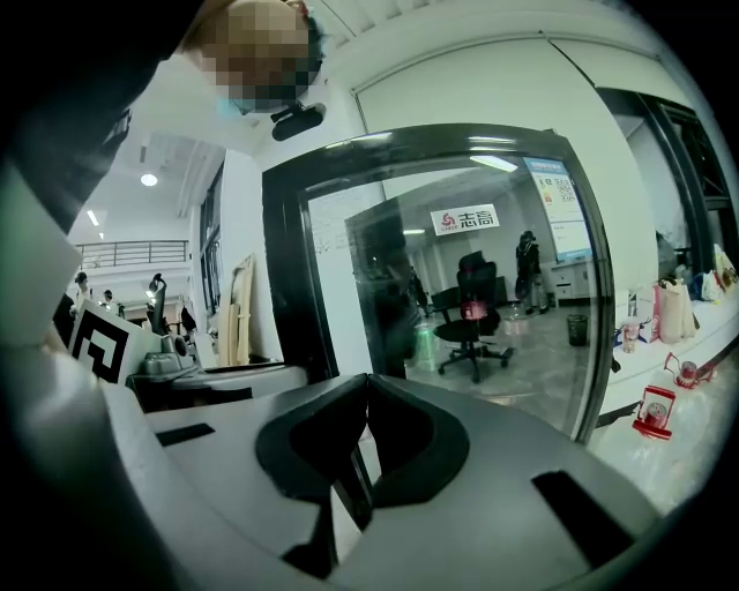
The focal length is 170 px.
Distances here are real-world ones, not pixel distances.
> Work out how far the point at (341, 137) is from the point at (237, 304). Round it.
It comes to 66 in.
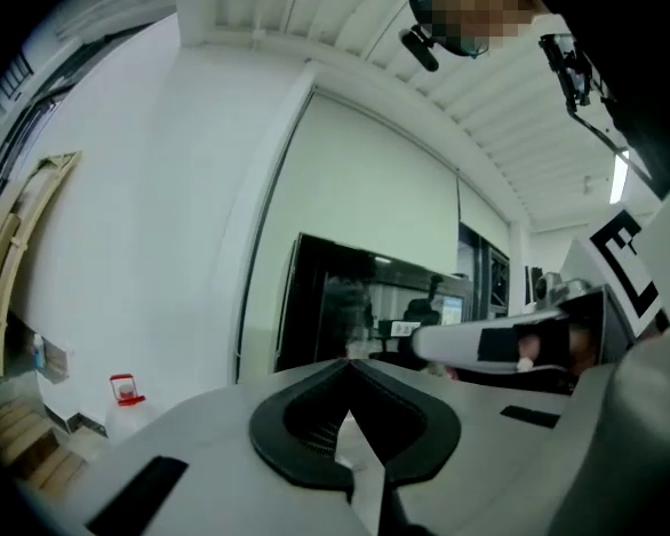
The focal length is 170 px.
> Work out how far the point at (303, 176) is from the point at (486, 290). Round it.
It comes to 100 in.
